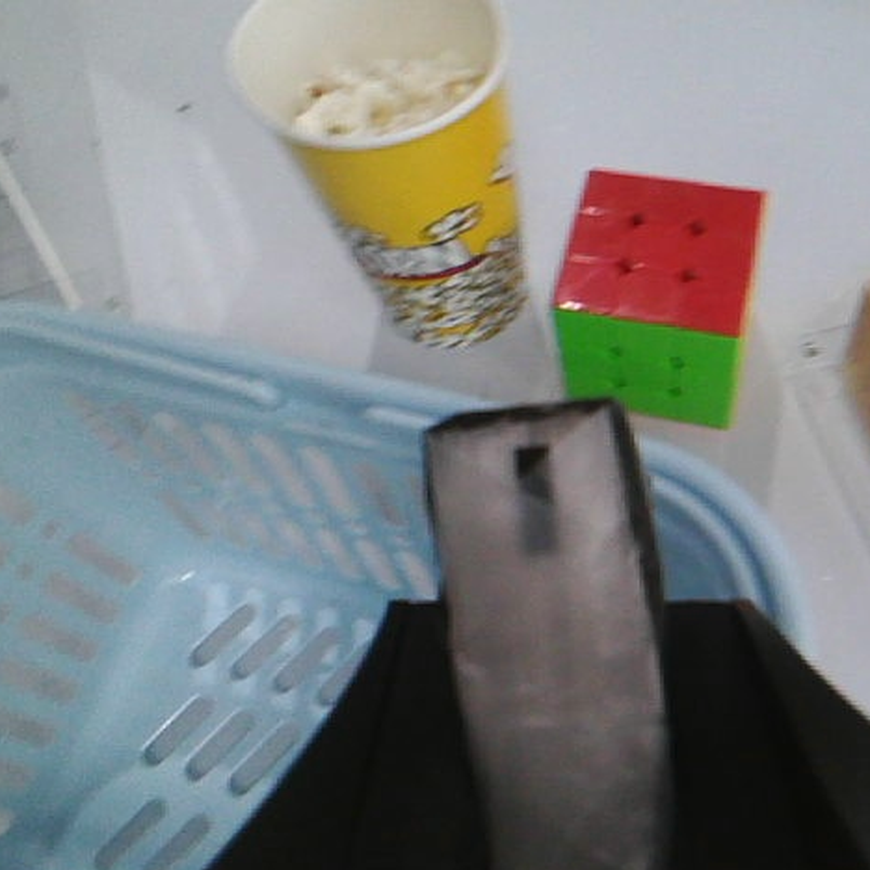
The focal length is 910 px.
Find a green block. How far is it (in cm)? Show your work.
Position in the image: (664, 370)
Endpoints: (562, 354), (736, 384)
Size in the image = sqrt((736 - 562)**2 + (384 - 354)**2) = 177 px
Physical size ~ 8.5 cm
Depth = focal length * physical size / size in the image = 910 * 8.5 / 177 = 43.7 cm
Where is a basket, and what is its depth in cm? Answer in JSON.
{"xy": [197, 521], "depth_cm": 41.9}
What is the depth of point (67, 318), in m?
0.310
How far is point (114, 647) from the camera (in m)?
0.426
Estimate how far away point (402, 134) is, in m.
0.359
